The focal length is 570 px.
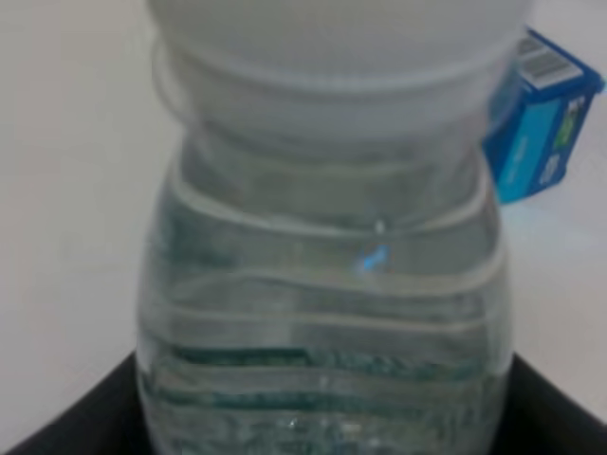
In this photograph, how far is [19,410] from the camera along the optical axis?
18.7 cm

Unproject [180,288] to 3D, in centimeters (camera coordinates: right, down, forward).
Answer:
(-4.8, 2.3, 22.4)

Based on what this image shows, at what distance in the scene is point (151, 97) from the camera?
0.31 m

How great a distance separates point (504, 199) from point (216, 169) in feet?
0.44

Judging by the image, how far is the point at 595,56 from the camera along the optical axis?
34.3 centimetres

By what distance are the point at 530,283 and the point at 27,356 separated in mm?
188

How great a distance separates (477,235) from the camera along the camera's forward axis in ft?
0.80

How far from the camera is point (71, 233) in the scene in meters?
0.24

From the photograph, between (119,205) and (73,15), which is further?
(73,15)

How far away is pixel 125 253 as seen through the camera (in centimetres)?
23.3

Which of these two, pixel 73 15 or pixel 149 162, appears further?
pixel 73 15

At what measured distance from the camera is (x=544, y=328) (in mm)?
211

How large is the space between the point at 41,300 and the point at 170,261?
0.162 ft

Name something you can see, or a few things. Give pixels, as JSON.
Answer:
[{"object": "bottle", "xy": [321, 284]}]

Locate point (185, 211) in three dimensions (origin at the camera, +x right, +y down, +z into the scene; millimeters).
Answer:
(-52, -9, 255)

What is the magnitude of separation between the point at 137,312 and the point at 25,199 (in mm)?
86

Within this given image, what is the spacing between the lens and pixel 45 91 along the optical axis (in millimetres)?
310

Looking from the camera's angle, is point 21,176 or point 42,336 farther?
point 21,176
